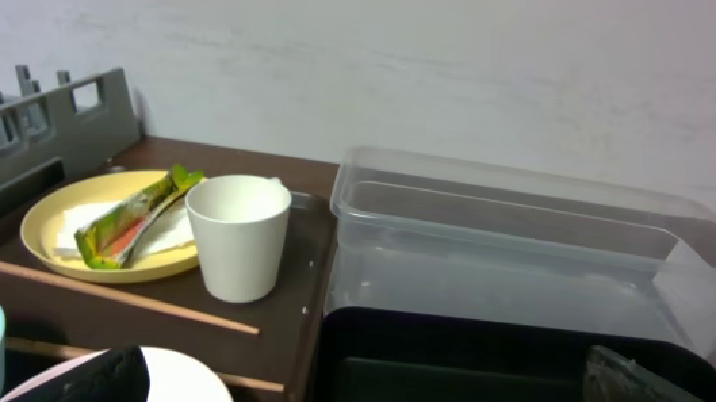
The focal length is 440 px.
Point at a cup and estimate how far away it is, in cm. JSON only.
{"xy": [236, 203], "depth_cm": 36.0}
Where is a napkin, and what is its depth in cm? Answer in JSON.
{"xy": [169, 233], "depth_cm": 41.1}
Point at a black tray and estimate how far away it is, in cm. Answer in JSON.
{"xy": [444, 393], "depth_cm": 30.0}
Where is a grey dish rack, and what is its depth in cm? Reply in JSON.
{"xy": [11, 144], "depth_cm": 40.6}
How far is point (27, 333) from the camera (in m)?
0.30
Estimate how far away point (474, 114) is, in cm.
57.1
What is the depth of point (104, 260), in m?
0.35
